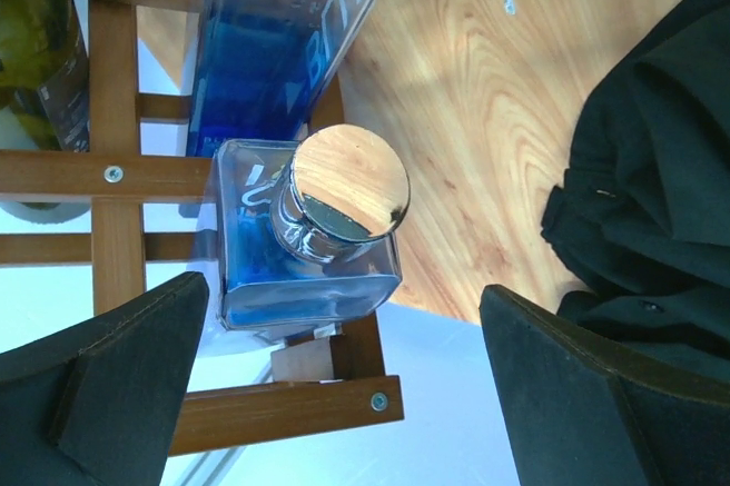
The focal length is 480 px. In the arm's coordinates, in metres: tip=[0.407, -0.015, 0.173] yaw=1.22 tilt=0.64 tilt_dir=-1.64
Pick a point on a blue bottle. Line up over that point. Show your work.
Blue bottle: at (289, 0)
Spot straight below the gripper: (352, 273)
Offset right in the picture ~ -0.080 m
Offset up in the picture ~ 0.025 m
Picture right, in the arm's axes = (cos(yaw), sin(yaw)) = (cos(1.22), sin(1.22)) = (0.344, 0.939)
Picture up, in the arm's axes = (-sin(yaw), cos(yaw)) = (-0.939, 0.344)
Move = offset right * picture right + offset up * picture up = -0.080 * (0.344, 0.939) + 0.025 * (-0.939, 0.344) = (-0.051, -0.067) m
Goal = tip + move = (0.407, -0.015) + (-0.051, -0.067) = (0.356, -0.082) m
Distance to move = sqrt((-0.051)**2 + (-0.067)**2) = 0.084 m
Lined up already (within 0.02 m)? 0.084 >= 0.02, so no
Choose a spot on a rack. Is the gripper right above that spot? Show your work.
Rack: at (332, 393)
Spot straight below the gripper: (352, 273)
Offset right in the picture ~ 0.007 m (as if seen from straight overhead; perspective puts the point's pixel left of the landing spot)
Offset up in the picture ~ -0.074 m
Picture right, in the arm's axes = (cos(yaw), sin(yaw)) = (cos(1.22), sin(1.22)) = (0.344, 0.939)
Picture up, in the arm's axes = (-sin(yaw), cos(yaw)) = (-0.939, 0.344)
Move = offset right * picture right + offset up * picture up = 0.007 * (0.344, 0.939) + (-0.074) * (-0.939, 0.344) = (0.072, -0.019) m
Goal = tip + move = (0.407, -0.015) + (0.072, -0.019) = (0.479, -0.034) m
Distance to move = sqrt(0.072**2 + (-0.019)**2) = 0.074 m
Lined up (within 0.02 m)? 0.074 >= 0.02, so no
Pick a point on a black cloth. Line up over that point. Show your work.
Black cloth: at (676, 215)
Spot straight below the gripper: (352, 273)
Offset right in the picture ~ 0.082 m
Offset up in the picture ~ -0.019 m (as if seen from straight overhead; perspective puts the point's pixel above the landing spot)
Picture right, in the arm's axes = (cos(yaw), sin(yaw)) = (cos(1.22), sin(1.22)) = (0.344, 0.939)
Picture up, in the arm's axes = (-sin(yaw), cos(yaw)) = (-0.939, 0.344)
Move = offset right * picture right + offset up * picture up = 0.082 * (0.344, 0.939) + (-0.019) * (-0.939, 0.344) = (0.046, 0.070) m
Goal = tip + move = (0.407, -0.015) + (0.046, 0.070) = (0.453, 0.055) m
Distance to move = sqrt(0.046**2 + 0.070**2) = 0.084 m
Lined up already (within 0.02 m)? 0.084 >= 0.02, so no
